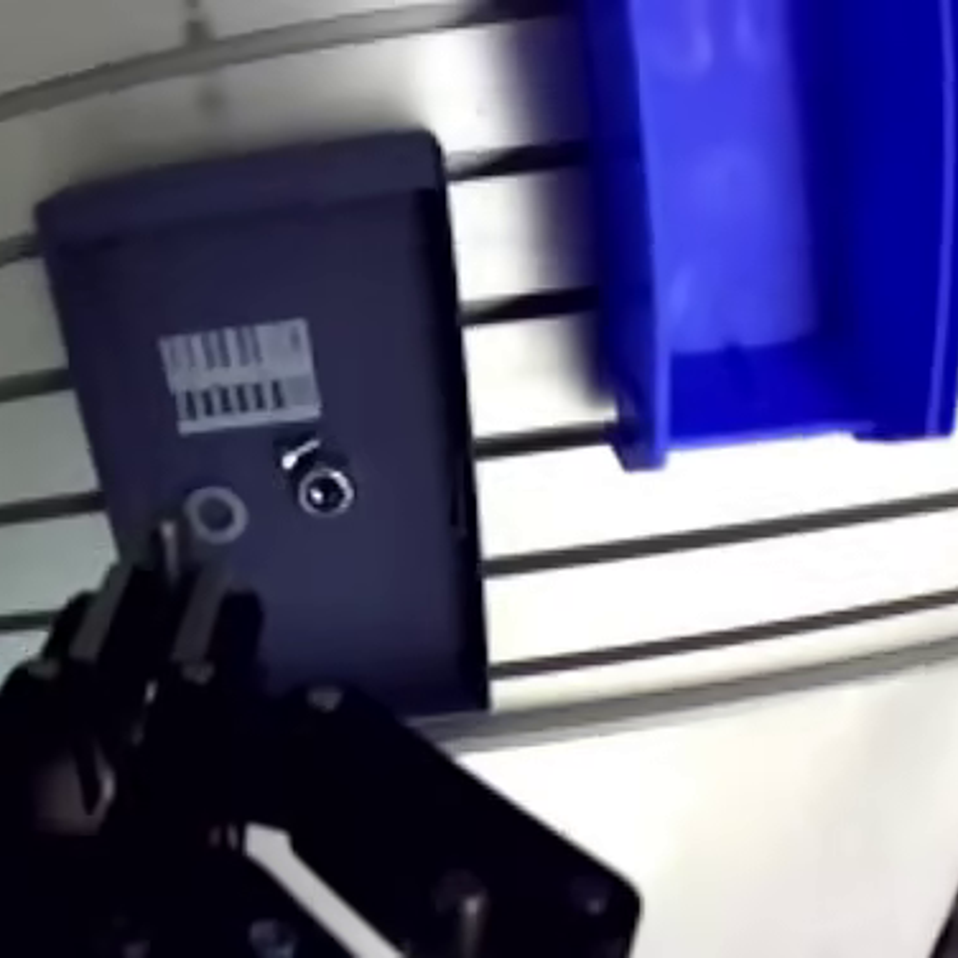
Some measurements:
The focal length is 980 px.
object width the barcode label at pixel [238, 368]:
3.5 cm
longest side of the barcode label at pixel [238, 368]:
4.9 cm
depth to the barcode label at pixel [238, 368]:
32.7 cm
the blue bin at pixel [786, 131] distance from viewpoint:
28.6 cm
